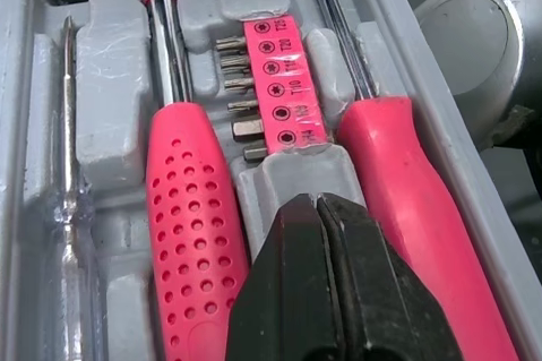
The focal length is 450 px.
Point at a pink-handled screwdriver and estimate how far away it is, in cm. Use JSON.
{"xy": [407, 197], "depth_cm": 10.5}
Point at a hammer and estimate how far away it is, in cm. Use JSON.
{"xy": [197, 239], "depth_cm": 10.1}
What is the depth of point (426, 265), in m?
0.097
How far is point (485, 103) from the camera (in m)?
0.225
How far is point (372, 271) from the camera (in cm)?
6.6
